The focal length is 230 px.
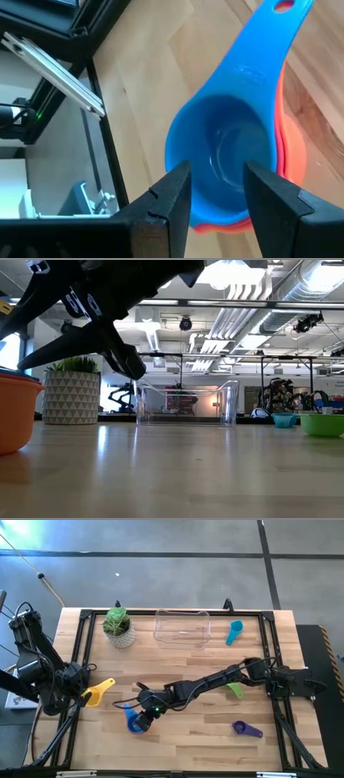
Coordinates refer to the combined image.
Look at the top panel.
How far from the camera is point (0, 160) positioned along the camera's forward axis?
10.391 feet

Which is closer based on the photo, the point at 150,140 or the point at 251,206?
the point at 251,206

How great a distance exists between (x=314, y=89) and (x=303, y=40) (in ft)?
0.122

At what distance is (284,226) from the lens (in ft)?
0.206

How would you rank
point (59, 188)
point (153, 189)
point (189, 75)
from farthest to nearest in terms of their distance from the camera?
point (59, 188) > point (189, 75) > point (153, 189)

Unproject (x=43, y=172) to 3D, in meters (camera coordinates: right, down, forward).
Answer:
(-1.338, 0.455, 2.579)

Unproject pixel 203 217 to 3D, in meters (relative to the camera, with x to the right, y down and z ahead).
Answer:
(0.018, 0.050, 0.128)

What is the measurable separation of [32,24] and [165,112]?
219mm

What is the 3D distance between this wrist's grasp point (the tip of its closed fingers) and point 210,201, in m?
0.042

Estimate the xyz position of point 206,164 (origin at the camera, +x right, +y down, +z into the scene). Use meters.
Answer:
(0.023, 0.023, 0.150)

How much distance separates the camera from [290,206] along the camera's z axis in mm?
61

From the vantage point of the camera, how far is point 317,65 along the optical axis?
0.147 meters

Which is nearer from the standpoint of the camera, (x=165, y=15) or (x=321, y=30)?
(x=321, y=30)

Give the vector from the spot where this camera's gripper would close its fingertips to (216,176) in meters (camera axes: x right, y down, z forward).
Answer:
(0.007, 0.013, 0.042)

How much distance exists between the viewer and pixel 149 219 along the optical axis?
0.188ft

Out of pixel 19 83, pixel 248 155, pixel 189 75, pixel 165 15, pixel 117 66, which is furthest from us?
pixel 19 83

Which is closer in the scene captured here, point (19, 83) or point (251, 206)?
point (251, 206)

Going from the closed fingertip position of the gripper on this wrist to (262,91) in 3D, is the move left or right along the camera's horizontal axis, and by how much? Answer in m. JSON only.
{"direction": "right", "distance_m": 0.023}

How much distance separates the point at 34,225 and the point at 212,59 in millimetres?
201

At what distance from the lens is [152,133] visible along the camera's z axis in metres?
0.264

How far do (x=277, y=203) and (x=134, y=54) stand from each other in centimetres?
27.4

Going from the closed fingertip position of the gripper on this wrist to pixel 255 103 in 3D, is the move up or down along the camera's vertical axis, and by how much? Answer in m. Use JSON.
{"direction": "up", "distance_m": 0.032}

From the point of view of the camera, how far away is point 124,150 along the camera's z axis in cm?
30.0

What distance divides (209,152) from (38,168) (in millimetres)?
2975

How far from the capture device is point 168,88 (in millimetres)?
251

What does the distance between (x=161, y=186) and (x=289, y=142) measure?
0.242 feet

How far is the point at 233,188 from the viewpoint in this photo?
0.144 meters
